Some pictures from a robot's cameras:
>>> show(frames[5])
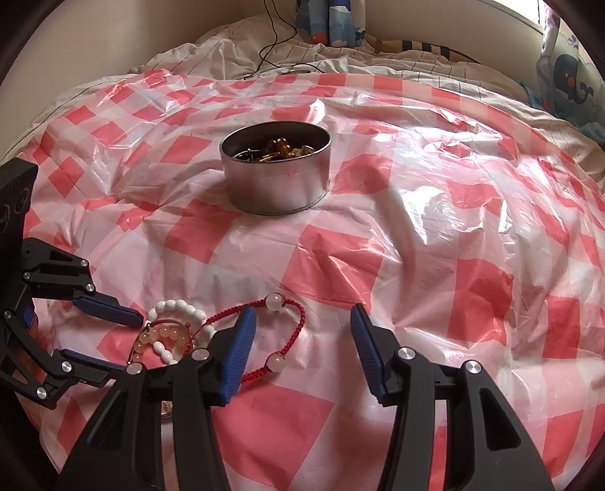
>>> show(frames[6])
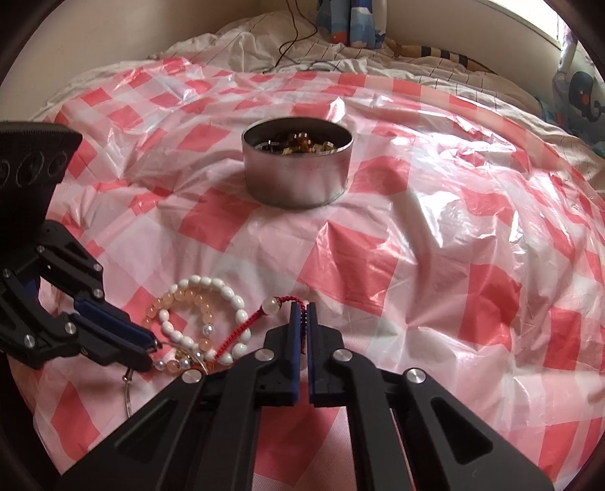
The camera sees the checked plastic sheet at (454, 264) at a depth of 13 centimeters.
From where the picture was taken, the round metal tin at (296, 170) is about 16 centimeters away.
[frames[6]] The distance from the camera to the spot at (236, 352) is 12 centimeters.
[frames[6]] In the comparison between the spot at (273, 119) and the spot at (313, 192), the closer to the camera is the spot at (313, 192).
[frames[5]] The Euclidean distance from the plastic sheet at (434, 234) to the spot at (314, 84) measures 42 centimeters.
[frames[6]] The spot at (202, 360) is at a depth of 12 centimeters.
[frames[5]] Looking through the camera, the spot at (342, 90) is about 32 centimeters away.
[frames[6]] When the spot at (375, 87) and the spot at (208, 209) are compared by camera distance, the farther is the spot at (375, 87).
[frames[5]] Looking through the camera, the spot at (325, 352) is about 12 centimeters away.
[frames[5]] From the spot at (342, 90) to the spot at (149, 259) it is 37 centimeters.
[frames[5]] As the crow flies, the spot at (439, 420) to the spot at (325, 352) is 8 centimeters.
